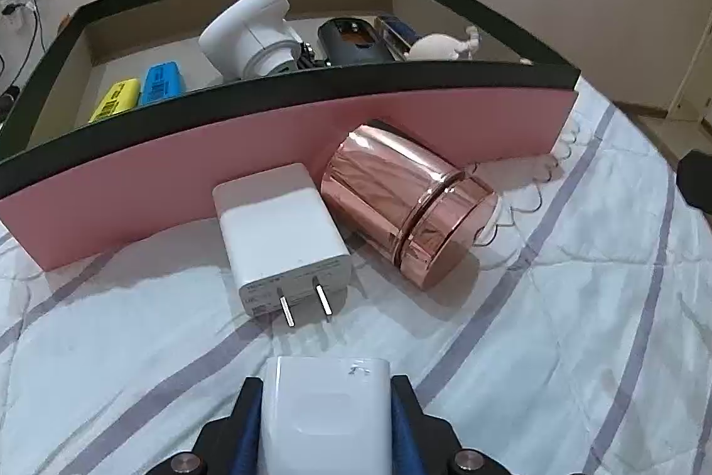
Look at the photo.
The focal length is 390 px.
Question: To reach the white plug adapter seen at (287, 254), which way would the blue case seen at (162, 83) need to slide across the image, right or left?
Answer: right

Question: Down or up in the picture: which way must the white plug adapter go to end up at the blue case seen at (162, 83)?
Answer: up

Question: Tell me whether the white plug adapter has to head closer to the camera or farther from the camera to reach the yellow case seen at (124, 95).
Answer: farther

Question: Horizontal centring check: should the yellow case seen at (124, 95) move left or right, with the camera held still?
Answer: right

Question: is a 50 millimetres opening between the fingers too small for the white plug adapter?
Answer: no

Question: In camera depth, does carrying the blue case seen at (162, 83) to the white plug adapter take it farther from the lens or closer to the lens?
Answer: closer

Question: The white plug adapter won't move. To reach it, does the yellow case seen at (124, 95) go up or down in the image?
Answer: down

